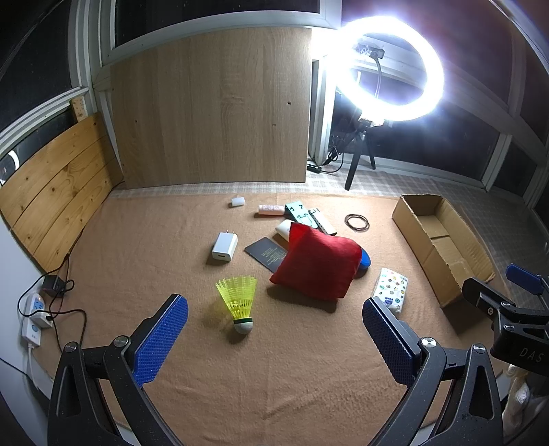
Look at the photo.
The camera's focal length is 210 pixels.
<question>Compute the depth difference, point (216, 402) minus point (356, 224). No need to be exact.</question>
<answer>That's about -23 centimeters.</answer>
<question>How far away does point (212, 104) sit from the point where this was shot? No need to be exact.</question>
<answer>Looks like 42 centimeters.</answer>
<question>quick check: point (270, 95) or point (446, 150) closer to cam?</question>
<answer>Point (270, 95) is nearer.</answer>
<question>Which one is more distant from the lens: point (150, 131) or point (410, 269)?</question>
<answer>Point (150, 131), by depth.</answer>
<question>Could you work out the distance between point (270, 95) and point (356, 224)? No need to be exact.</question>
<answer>Approximately 35 centimeters.</answer>
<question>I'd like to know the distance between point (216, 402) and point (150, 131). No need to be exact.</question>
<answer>Around 61 centimeters.</answer>
